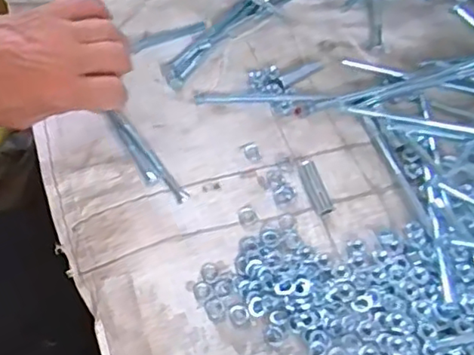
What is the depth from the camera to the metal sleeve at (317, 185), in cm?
45.3
